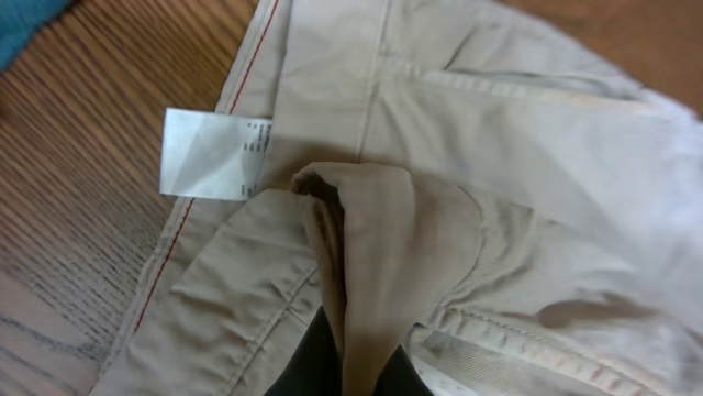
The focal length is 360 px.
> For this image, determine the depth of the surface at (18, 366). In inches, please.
5.8 inches
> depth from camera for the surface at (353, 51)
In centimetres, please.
16.1 centimetres
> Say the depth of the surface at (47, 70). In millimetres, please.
136 millimetres
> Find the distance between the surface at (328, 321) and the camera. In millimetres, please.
82 millimetres
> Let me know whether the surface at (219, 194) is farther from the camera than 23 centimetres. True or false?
false
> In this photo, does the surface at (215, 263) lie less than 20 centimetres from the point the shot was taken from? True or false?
true
